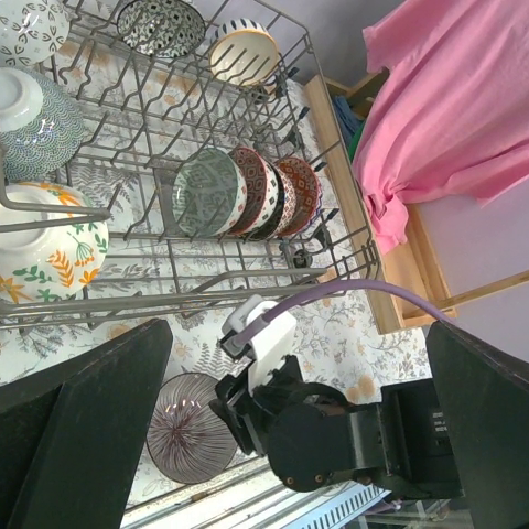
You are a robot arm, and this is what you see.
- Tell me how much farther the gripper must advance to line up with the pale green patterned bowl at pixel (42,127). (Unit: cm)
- Something like 27.8 cm.
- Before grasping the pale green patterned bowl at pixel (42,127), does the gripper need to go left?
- Yep.
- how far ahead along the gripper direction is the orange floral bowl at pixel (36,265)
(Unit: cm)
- Looks like 15.2 cm.
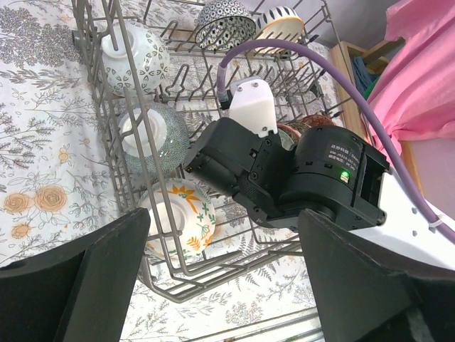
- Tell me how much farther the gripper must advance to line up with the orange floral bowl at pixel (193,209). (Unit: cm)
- Something like 12.1 cm.
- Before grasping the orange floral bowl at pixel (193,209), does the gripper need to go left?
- Yep.
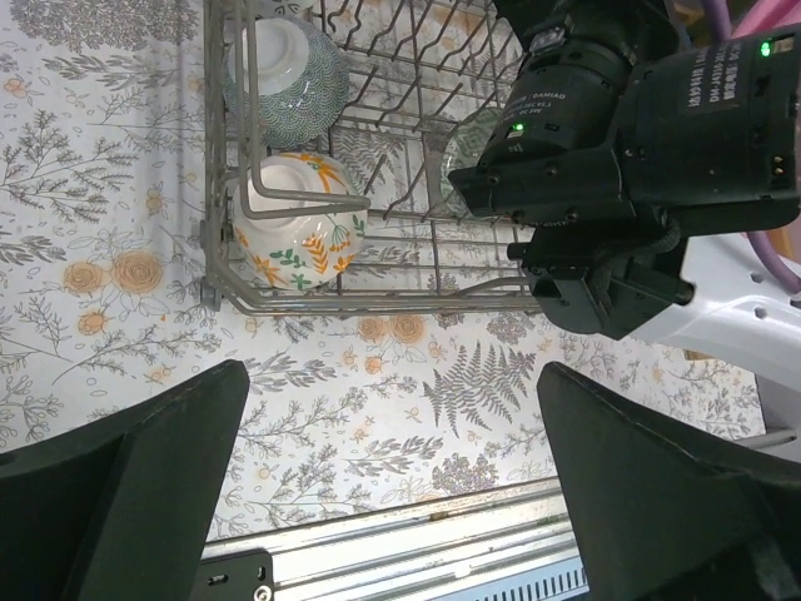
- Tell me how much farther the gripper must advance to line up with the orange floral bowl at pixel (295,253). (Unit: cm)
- Something like 19.2 cm.
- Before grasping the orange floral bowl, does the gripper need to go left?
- Yep.
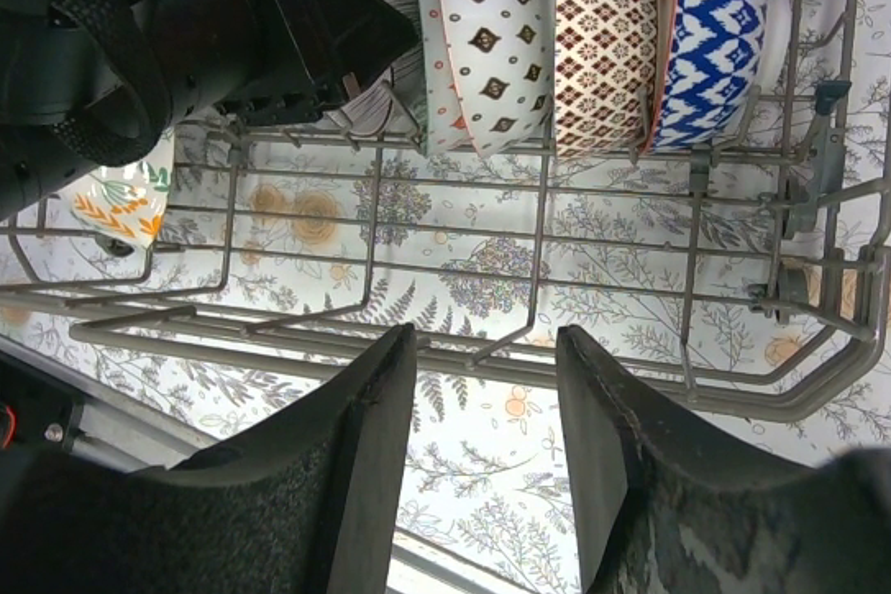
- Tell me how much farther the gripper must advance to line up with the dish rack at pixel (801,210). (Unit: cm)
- Something like 15.0 cm.
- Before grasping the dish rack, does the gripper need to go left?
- Nope.
